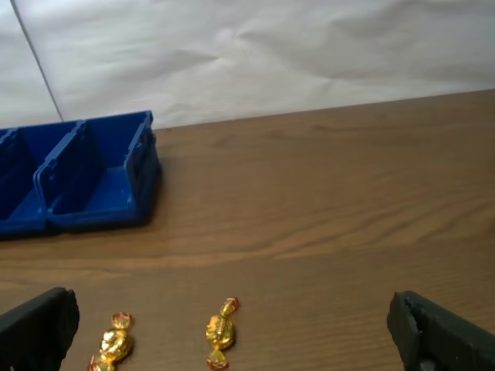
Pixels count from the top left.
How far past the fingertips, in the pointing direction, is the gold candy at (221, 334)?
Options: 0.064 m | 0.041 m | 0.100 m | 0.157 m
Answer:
0.100 m
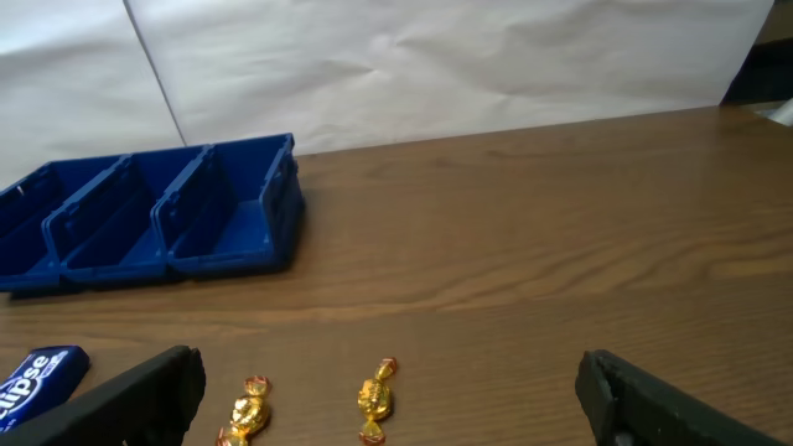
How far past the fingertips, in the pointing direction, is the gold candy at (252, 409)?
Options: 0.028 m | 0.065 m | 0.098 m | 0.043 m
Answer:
0.098 m
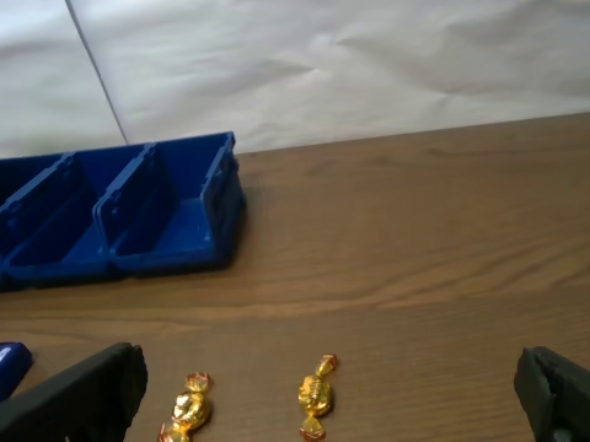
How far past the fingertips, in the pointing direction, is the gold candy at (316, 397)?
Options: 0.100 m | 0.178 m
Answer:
0.100 m
